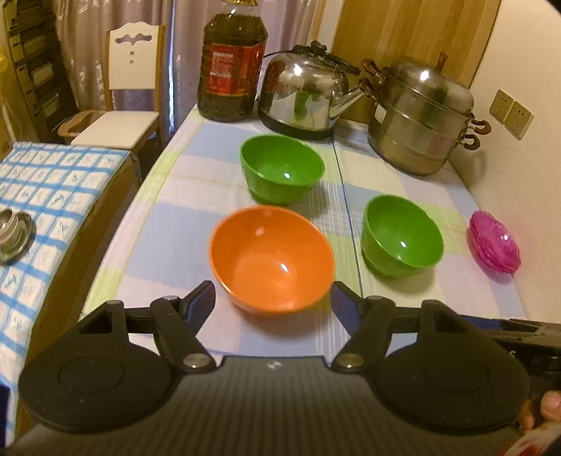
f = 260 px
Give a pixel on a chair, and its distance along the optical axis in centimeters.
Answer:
119,116, 121 cm
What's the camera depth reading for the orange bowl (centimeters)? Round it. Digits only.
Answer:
37
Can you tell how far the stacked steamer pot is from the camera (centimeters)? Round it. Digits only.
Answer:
51
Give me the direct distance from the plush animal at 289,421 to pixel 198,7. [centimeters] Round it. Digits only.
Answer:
Not in the image
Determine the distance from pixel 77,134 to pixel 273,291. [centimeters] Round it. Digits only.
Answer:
187
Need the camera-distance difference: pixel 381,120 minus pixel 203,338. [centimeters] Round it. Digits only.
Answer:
31
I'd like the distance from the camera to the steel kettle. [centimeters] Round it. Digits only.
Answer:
57
